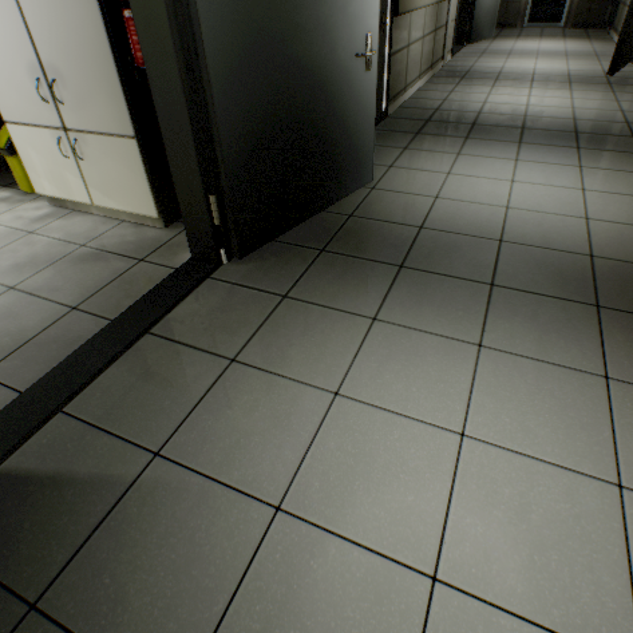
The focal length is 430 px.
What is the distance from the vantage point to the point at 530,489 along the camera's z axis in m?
1.46

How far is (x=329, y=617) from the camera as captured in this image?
123 centimetres

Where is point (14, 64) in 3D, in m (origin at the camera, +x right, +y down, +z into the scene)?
(-1.86, -1.56, 2.51)

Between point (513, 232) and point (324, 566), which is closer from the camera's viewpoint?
point (324, 566)

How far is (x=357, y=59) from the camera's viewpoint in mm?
2622

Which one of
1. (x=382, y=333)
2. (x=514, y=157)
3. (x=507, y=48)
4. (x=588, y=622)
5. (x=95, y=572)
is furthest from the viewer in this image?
(x=507, y=48)

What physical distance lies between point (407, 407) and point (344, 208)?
178 centimetres

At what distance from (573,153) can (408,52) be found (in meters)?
2.58

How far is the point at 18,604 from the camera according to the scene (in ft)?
4.21

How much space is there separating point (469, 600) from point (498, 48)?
33.4 ft

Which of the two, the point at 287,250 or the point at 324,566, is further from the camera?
the point at 287,250

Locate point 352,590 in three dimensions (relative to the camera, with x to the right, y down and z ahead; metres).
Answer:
(0.10, 0.75, 1.27)

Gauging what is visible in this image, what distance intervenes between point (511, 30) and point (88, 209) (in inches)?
489

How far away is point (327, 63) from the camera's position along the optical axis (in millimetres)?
2423

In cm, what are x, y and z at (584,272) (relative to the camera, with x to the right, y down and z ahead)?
(149, -26, 235)

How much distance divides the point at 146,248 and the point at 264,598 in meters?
2.14

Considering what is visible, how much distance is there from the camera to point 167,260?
8.60 feet

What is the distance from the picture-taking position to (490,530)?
4.50 feet

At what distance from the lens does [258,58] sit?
80.4 inches

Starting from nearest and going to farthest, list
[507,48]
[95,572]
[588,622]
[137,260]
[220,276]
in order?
[588,622], [95,572], [220,276], [137,260], [507,48]

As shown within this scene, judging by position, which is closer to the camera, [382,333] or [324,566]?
[324,566]

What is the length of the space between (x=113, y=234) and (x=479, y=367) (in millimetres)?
2460

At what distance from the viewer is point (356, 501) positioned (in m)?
1.46
